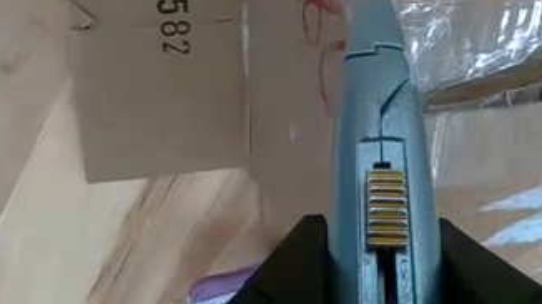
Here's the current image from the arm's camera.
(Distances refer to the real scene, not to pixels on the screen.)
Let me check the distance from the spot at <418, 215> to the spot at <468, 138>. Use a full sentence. Measured point to point, the spot at <418, 215> and the spot at <468, 138> are 8.9 cm apart.
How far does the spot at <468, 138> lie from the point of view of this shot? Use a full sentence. As far as I can tell, the spot at <468, 138> is 15.9 cm from the camera.
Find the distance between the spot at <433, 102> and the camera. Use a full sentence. As far as I can tell, the spot at <433, 102> is 15.7 cm from the camera.
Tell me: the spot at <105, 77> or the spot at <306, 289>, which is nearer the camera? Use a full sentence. Comparing how far the spot at <105, 77> and the spot at <306, 289> are from the camera, the nearer is the spot at <306, 289>.
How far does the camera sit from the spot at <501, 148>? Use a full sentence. In camera coordinates, the spot at <501, 148> has a depth of 16.3 cm.
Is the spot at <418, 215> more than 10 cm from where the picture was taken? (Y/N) N
